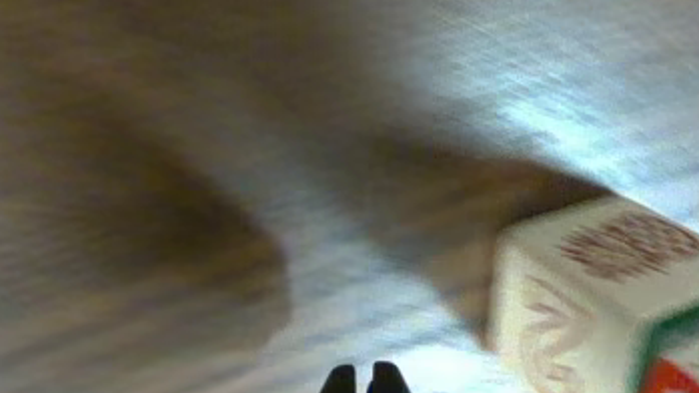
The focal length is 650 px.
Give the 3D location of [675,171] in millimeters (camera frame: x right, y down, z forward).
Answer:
(67, -5, 130)

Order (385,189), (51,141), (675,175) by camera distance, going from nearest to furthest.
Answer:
(51,141) < (385,189) < (675,175)

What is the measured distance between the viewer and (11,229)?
8.2 centimetres

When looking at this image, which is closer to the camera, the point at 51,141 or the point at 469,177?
the point at 51,141

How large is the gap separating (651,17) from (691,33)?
0.039 ft

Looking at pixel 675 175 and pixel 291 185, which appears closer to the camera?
pixel 291 185

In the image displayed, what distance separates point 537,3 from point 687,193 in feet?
0.20

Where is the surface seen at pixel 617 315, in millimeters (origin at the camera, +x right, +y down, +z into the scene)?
(40, 18, 95)

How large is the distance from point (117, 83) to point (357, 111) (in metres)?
0.03

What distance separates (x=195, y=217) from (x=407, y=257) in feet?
0.12

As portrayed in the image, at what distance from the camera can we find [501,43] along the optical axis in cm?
10.1

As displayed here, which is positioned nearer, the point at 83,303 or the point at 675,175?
the point at 83,303

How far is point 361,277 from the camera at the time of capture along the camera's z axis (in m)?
0.11

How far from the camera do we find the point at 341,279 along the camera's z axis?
4.16 inches

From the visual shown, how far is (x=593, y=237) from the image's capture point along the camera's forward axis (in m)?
0.11

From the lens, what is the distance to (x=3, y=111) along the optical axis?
77mm

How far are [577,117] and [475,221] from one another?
26mm

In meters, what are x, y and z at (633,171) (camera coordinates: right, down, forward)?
(0.056, -0.005, 0.125)

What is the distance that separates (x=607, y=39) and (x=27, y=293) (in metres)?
0.10

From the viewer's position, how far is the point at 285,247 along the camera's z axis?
0.325ft

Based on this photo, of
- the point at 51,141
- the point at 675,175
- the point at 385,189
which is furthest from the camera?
the point at 675,175

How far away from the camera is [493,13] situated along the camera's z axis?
9.9cm

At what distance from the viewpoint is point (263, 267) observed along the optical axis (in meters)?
0.10
